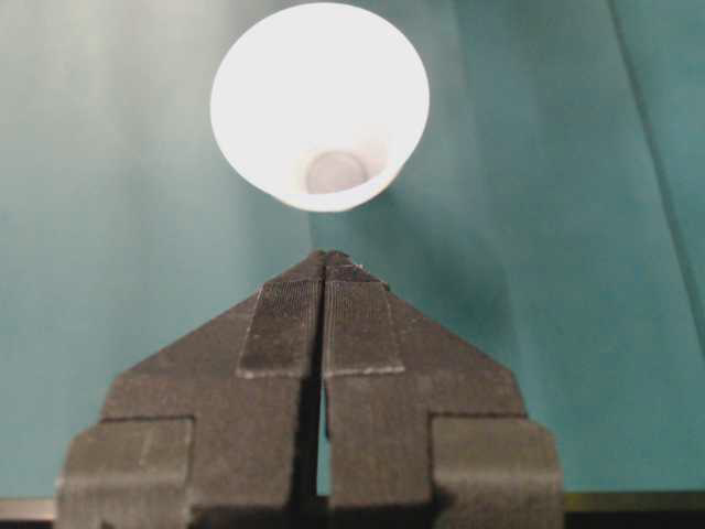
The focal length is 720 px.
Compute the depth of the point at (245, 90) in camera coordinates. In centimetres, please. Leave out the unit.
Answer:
27.6
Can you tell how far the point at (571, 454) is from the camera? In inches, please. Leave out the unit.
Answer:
11.5
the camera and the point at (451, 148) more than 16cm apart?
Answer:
Yes.
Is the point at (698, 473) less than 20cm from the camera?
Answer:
No.
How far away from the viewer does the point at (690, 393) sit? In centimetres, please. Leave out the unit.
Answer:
29.5
